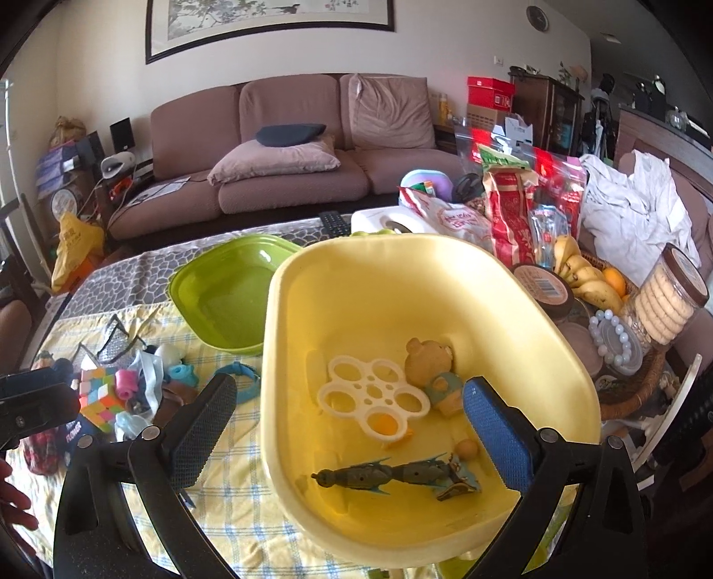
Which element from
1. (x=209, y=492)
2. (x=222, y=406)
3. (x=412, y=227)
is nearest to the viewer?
(x=222, y=406)

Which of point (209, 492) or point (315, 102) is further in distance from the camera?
point (315, 102)

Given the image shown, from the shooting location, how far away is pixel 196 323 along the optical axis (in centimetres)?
34.4

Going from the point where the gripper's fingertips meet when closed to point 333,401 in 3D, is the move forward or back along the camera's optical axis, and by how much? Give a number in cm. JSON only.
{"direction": "forward", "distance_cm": 11.3}

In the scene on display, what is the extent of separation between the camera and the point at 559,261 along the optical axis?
13.04 inches

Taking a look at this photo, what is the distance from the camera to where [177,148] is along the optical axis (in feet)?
4.006

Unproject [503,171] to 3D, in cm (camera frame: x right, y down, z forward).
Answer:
(23.2, -18.8, 33.7)

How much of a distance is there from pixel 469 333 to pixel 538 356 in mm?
105

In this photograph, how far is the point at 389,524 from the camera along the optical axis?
176mm

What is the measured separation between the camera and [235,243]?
1.593ft

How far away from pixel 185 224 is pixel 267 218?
369 millimetres

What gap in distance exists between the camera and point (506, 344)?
8.64 inches

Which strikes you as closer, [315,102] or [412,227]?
[412,227]

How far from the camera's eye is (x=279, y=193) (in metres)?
0.984

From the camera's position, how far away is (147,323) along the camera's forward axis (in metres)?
0.375

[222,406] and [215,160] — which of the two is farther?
[215,160]

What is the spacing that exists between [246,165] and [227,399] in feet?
3.439

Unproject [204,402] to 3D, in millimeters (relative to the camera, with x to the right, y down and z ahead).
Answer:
(-51, 38, 82)

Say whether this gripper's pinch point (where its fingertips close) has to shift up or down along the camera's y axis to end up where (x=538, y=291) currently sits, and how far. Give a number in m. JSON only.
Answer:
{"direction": "up", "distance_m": 0.042}

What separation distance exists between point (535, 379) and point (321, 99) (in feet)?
5.547

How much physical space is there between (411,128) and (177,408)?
5.415 ft

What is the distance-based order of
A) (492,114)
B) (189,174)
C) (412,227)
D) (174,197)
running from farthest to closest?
1. (492,114)
2. (189,174)
3. (174,197)
4. (412,227)

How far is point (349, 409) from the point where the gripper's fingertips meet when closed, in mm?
129

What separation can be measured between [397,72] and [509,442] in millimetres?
2073

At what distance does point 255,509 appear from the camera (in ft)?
0.627

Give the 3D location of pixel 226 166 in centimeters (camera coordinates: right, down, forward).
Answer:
(-48.7, -50.9, 92.1)

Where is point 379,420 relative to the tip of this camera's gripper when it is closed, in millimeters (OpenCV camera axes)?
(26, 77, 101)
